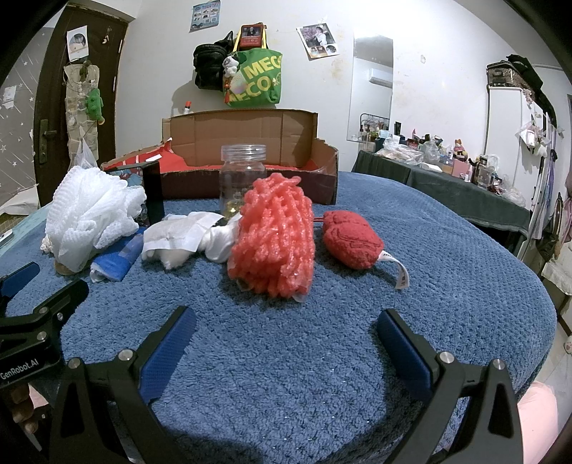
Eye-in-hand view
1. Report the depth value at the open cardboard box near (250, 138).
~17.9 in.
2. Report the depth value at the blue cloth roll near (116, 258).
~4.9 in.
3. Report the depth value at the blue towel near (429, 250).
~7.3 in.
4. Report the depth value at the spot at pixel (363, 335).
~4.0 in.
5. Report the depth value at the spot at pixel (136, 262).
~5.5 in.
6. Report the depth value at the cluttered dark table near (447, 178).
~29.6 in.
